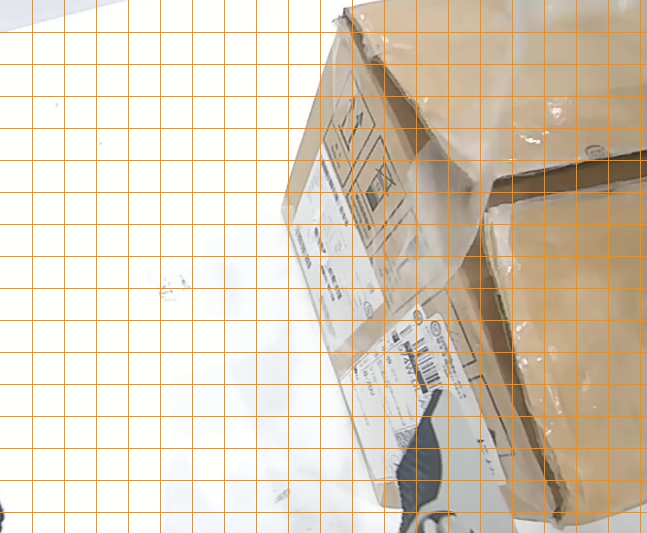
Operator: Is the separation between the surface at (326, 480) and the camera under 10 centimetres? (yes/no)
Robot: No
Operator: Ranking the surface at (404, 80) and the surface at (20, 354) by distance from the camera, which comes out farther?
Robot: The surface at (20, 354)
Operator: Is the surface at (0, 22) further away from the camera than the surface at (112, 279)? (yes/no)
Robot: Yes
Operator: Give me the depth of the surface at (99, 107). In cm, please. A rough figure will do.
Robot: 40 centimetres
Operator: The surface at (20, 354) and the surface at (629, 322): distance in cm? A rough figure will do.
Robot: 34 centimetres
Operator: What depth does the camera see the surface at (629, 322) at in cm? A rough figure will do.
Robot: 22 centimetres
